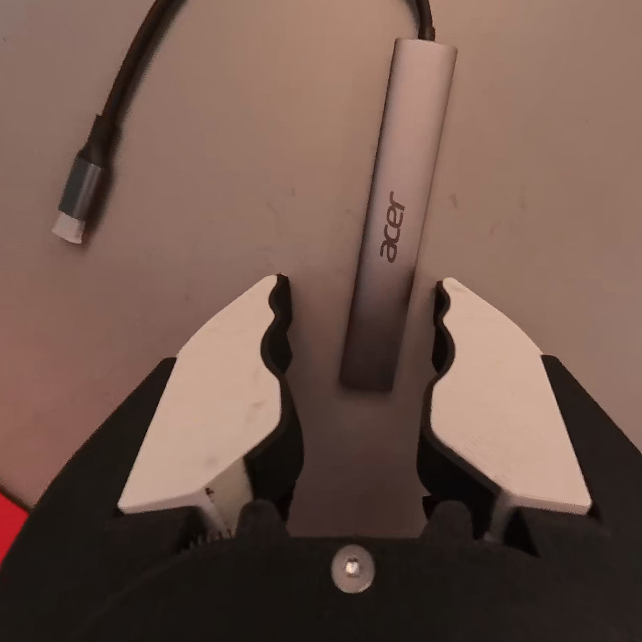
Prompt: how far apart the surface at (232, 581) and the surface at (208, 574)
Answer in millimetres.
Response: Approximately 4mm.

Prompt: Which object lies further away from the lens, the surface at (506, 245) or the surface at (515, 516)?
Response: Probably the surface at (506, 245).

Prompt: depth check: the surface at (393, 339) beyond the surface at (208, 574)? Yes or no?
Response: Yes.

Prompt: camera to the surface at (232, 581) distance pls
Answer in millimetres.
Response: The depth is 52mm.

